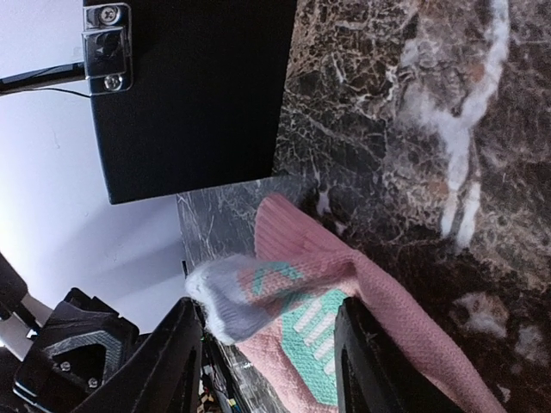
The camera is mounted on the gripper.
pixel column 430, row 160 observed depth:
6.2 cm.
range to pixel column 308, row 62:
9.8 cm.
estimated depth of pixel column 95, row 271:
55.2 cm.
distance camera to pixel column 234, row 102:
11.1 cm.
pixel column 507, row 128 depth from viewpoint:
4.3 cm.
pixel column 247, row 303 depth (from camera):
9.1 cm.
